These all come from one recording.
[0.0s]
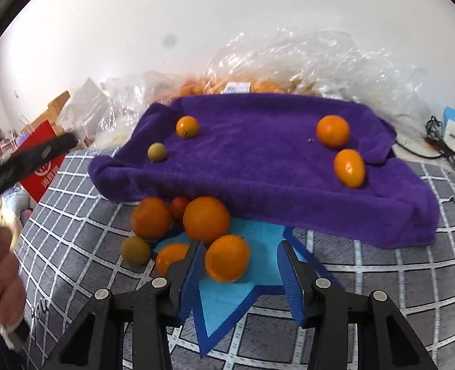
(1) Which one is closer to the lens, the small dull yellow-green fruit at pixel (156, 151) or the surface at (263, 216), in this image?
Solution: The surface at (263, 216), by the look of it.
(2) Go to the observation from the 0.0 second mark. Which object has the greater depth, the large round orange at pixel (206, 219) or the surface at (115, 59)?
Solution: Looks like the surface at (115, 59).
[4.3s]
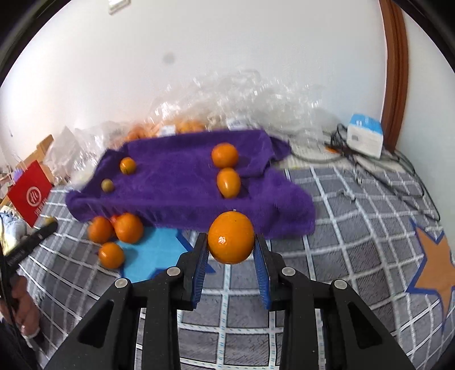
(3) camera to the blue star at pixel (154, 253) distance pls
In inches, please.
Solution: It's about 7.3 in away.
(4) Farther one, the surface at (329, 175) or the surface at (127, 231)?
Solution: The surface at (329, 175) is the farther one.
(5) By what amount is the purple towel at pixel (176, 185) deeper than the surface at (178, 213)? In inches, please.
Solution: The gap is 2.9 in.
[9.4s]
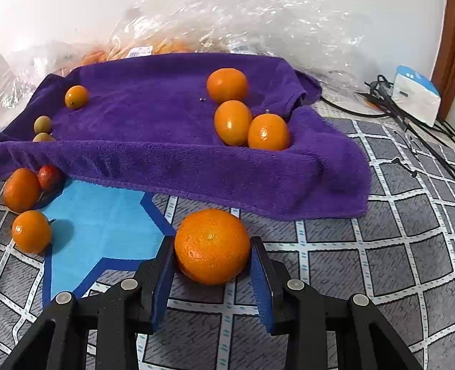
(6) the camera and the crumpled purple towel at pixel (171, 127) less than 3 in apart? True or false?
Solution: False
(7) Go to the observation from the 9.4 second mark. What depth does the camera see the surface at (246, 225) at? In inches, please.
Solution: It's roughly 5.3 in from the lens.
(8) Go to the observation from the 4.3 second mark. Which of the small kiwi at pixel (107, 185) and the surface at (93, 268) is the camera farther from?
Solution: The small kiwi at pixel (107, 185), by depth.
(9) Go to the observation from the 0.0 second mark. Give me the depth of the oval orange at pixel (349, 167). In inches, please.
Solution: Roughly 6.3 in.
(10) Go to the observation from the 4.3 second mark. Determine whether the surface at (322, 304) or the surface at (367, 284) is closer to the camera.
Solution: The surface at (322, 304), it seems.
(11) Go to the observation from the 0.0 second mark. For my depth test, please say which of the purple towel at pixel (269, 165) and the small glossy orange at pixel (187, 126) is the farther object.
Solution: The farther one is the small glossy orange.
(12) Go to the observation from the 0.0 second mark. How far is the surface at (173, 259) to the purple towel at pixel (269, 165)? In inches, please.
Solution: I get 5.4 in.
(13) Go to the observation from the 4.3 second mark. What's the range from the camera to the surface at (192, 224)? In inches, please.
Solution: About 7.8 in from the camera.
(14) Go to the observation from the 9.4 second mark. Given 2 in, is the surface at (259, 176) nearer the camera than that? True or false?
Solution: False
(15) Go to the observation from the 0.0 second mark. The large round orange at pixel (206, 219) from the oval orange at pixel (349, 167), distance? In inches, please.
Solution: About 5.4 in.
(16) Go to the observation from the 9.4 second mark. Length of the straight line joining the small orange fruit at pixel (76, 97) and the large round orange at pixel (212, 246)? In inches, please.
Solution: I'd say 10.1 in.
